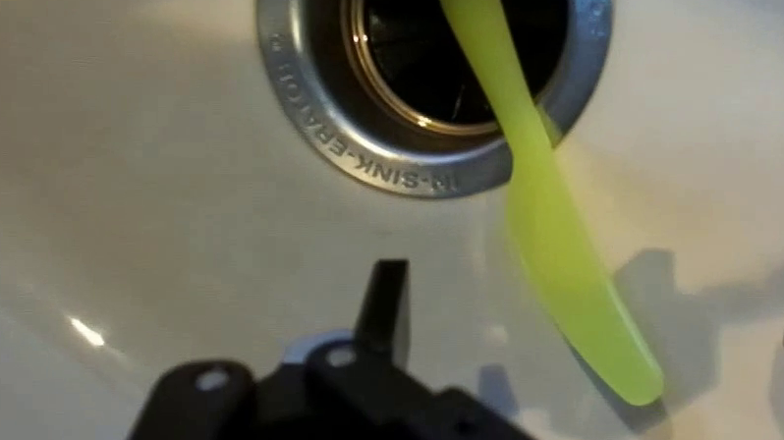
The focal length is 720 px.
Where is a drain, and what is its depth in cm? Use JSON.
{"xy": [290, 27], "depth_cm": 23.2}
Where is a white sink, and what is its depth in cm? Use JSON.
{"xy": [124, 184], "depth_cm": 25.5}
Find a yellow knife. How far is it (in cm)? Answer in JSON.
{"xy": [565, 262], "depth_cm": 19.8}
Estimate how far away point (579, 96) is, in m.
0.21
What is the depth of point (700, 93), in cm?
20.4
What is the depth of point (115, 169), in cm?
25.5
